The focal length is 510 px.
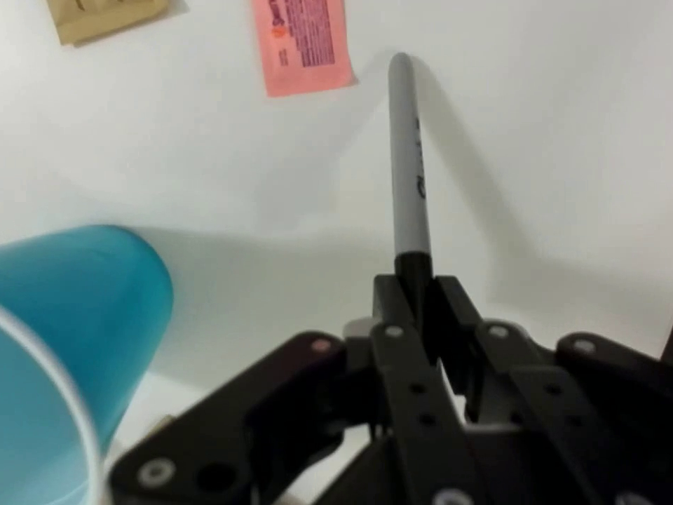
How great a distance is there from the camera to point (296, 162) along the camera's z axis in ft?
0.711

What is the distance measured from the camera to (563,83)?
0.691 feet

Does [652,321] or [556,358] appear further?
[652,321]

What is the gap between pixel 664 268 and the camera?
234 millimetres

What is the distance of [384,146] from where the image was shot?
0.707ft

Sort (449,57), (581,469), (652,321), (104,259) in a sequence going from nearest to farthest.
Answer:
(581,469), (104,259), (449,57), (652,321)

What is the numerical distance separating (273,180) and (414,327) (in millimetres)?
110

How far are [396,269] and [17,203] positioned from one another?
6.62 inches

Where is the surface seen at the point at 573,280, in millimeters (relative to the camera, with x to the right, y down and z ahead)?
(106, 13, 234)

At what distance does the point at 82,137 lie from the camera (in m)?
0.212

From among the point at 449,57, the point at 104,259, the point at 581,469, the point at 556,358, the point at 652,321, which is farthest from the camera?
the point at 652,321

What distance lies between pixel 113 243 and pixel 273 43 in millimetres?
101

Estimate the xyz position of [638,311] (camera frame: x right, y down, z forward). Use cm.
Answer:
(13.7, 2.7, 23.9)

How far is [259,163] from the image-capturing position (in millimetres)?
217

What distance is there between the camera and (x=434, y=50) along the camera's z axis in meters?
0.206

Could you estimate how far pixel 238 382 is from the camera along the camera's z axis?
106mm

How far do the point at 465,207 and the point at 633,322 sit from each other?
0.097 metres

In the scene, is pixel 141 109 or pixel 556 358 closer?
pixel 556 358

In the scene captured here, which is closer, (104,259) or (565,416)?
(565,416)

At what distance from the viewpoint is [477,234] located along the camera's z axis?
227 mm

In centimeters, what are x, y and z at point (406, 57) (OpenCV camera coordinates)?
(2.7, -7.7, 20.4)

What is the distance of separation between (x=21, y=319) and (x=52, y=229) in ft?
0.406

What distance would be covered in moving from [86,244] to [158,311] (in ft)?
0.128
